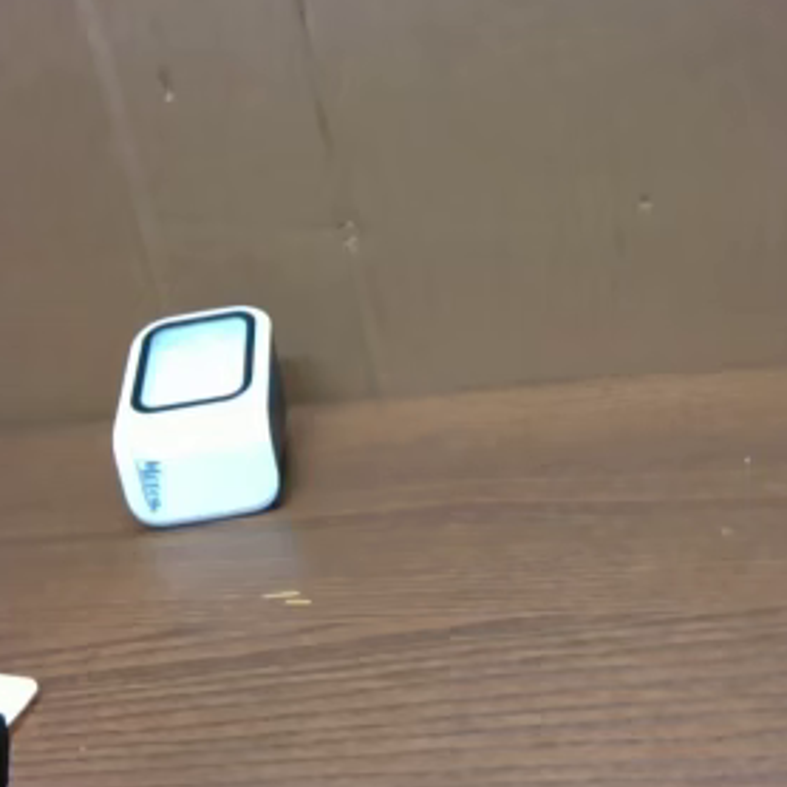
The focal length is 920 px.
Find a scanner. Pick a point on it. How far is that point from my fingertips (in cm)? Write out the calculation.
Where the fingertips would meet: pixel (440, 764), depth ≈ 9.5 cm
Scanner: pixel (199, 414), depth ≈ 51.6 cm
Forward = object depth - fingertip depth = 51.6 - 9.5 = 42.1 cm
Right of the fingertips ≈ -13.6 cm
Down from the fingertips ≈ -4.2 cm
Distance = √(forward² + right² + down²) = √(42.1² + (-13.6)² + (-4.2)²) = 44.4 cm
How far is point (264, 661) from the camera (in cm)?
40.7
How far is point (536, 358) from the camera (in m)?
0.629
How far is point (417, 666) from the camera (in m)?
0.390
